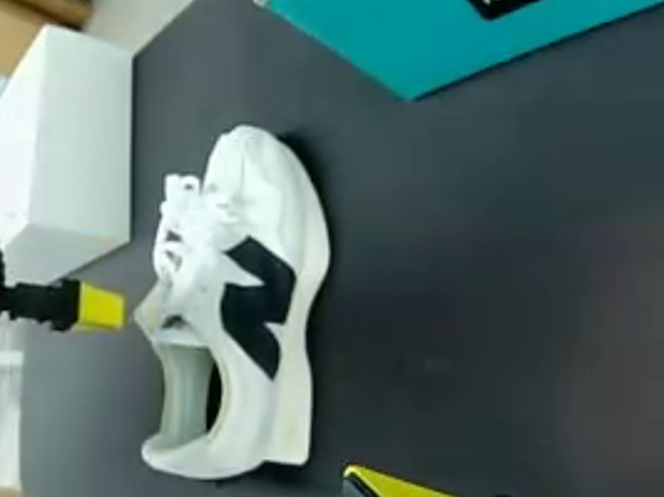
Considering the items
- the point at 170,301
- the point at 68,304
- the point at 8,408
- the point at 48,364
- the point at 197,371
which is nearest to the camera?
the point at 68,304

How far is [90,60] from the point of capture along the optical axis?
644mm

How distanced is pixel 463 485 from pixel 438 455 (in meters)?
0.027

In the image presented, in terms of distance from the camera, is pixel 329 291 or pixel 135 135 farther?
pixel 135 135

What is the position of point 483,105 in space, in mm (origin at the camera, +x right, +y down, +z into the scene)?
(112, -98, 354)

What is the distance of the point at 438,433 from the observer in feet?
1.084

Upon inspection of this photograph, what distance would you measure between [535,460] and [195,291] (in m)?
0.255

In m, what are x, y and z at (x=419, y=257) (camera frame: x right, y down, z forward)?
(0.062, 0.005, 0.370)

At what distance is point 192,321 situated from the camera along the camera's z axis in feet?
1.170

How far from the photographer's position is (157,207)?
0.597 meters

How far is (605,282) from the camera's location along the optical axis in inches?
11.15

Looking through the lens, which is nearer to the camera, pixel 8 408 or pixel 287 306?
pixel 287 306

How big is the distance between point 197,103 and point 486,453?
0.472 m

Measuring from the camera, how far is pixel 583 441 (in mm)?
271

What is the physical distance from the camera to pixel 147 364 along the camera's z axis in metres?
0.556

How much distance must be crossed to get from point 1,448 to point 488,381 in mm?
3732

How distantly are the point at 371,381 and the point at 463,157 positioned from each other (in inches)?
6.64

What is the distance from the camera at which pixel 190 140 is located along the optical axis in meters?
0.576

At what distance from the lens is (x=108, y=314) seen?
323 mm

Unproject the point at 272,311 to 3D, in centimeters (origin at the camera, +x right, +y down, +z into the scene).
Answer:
(-4.3, 4.6, 38.3)

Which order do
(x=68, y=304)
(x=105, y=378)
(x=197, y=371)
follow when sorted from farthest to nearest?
(x=105, y=378), (x=197, y=371), (x=68, y=304)

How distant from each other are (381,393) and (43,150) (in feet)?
1.561

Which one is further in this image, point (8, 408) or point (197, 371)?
point (8, 408)
